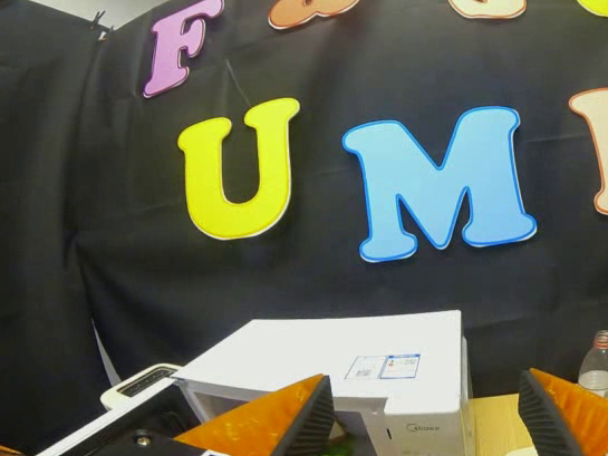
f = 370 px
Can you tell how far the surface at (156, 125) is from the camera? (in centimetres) around 83.8 cm
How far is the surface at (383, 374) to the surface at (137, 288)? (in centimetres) around 70.7 cm
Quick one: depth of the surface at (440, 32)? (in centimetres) around 58.3 cm
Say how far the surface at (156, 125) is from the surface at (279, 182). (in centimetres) around 41.8 cm
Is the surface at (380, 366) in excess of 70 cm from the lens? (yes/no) no
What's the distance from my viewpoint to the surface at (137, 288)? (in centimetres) around 85.1 cm
